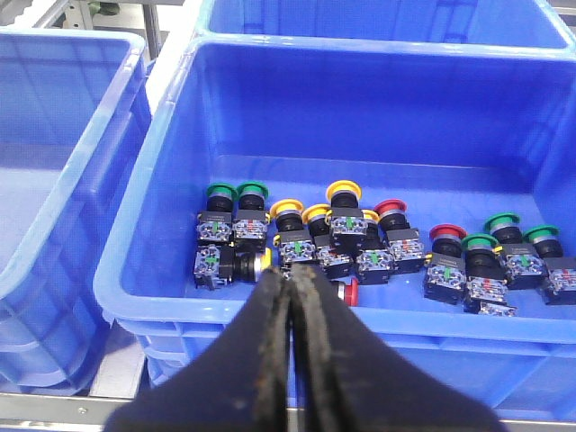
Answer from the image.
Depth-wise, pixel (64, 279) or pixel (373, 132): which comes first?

pixel (64, 279)

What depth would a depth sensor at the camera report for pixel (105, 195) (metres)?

~0.36 m

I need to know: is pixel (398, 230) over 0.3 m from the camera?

yes

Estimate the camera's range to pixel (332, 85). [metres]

~0.49 m

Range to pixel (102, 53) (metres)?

~0.47 m

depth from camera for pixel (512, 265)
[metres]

~0.44 m

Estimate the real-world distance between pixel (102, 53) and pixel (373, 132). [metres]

~0.31 m

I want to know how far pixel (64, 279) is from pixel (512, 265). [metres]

~0.40 m

